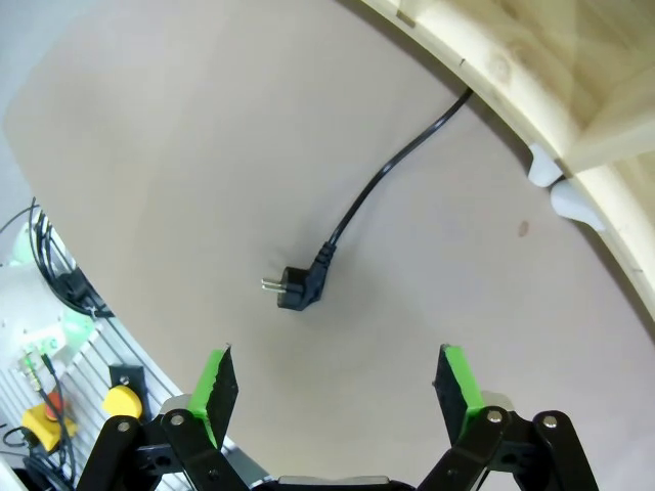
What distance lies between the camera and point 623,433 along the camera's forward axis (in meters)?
0.317

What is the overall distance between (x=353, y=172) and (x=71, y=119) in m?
0.343

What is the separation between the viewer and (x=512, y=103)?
25.8 centimetres

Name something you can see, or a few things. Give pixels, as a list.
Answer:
- cable (304,277)

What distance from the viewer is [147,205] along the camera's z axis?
1.129ft

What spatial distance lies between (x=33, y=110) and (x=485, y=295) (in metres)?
0.587

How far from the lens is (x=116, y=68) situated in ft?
1.134

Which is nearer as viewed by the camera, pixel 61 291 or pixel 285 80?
pixel 285 80

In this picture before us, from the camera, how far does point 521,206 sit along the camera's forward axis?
32.5cm

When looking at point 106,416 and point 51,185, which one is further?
point 106,416

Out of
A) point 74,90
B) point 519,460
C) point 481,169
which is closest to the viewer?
point 519,460

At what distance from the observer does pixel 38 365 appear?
445mm

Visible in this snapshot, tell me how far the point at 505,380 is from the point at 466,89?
291mm

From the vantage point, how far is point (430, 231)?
33.0 centimetres

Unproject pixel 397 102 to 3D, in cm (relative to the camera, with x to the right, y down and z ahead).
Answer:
(6.7, -14.5, 33.0)

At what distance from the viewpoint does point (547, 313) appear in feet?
1.065

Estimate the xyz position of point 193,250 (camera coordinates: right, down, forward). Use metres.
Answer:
(-0.128, -0.005, 0.342)

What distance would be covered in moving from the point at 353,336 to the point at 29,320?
47.0cm
